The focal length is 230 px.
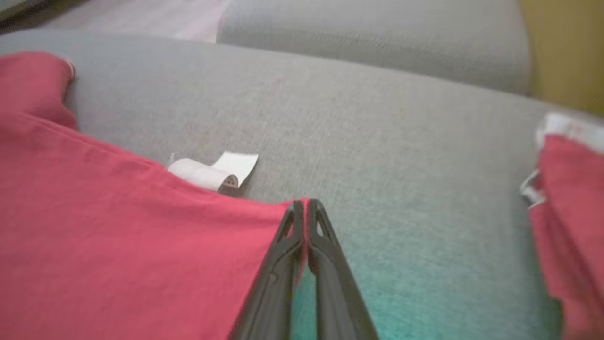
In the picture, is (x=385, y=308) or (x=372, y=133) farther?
(x=372, y=133)

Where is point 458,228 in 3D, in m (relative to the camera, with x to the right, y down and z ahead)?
(0.087, 0.022, 0.128)

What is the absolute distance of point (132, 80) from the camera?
0.216 metres

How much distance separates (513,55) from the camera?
0.315 m

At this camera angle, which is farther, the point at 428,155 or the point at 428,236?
the point at 428,155

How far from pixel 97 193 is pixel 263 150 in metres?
0.100

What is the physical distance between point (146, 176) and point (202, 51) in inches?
7.46

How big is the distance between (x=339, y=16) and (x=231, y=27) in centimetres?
19.1

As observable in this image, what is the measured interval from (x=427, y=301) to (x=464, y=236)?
4.4 cm

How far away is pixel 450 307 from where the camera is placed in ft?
0.350

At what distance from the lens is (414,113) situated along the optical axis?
18.7cm

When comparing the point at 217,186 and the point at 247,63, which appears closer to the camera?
the point at 217,186

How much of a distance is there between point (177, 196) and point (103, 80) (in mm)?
192

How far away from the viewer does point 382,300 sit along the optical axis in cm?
10.8

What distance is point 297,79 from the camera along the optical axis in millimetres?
216

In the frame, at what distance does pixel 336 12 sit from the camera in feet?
1.186

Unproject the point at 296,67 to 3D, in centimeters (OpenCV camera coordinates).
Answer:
(-0.6, -12.0, 23.0)

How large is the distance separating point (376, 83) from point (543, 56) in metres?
0.371

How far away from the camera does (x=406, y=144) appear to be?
164 mm

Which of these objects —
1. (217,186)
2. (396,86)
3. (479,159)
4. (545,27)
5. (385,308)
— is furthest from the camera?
(545,27)

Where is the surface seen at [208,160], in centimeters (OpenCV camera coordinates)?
(-6.2, -1.9, 15.4)

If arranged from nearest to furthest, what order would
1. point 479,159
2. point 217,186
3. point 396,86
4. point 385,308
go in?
1. point 385,308
2. point 217,186
3. point 479,159
4. point 396,86

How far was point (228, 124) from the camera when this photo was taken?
0.570 feet
